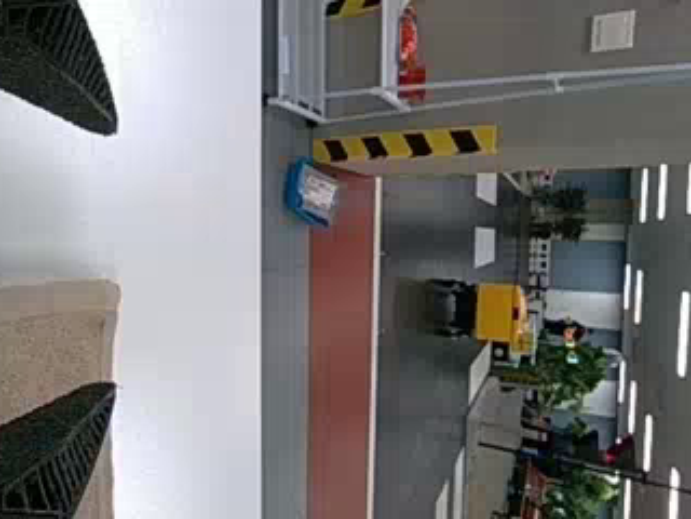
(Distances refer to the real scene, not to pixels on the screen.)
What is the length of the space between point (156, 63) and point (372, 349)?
9.279 ft

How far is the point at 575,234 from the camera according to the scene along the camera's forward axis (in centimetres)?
1297.8

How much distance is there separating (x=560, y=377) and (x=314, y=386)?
6.998 metres

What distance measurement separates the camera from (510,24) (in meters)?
1.767

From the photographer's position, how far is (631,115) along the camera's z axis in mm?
1631

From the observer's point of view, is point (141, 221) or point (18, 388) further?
point (141, 221)

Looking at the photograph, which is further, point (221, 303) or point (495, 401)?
point (495, 401)

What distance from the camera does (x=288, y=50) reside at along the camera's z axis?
1.783 meters

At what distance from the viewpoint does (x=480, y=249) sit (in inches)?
264.99

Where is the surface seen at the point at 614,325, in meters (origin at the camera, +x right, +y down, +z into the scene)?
(6.930, 1.709, 12.711)

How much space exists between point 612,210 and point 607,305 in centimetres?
247.6

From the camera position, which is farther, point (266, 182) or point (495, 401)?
point (495, 401)

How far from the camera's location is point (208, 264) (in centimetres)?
36.4

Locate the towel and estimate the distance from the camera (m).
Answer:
(7,357), 0.216 m

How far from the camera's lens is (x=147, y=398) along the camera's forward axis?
0.315 meters

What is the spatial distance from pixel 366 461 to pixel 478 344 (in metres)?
4.233

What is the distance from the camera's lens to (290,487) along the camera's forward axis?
211.3cm

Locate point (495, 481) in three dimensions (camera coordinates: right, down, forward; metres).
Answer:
(2.621, 3.904, 8.467)
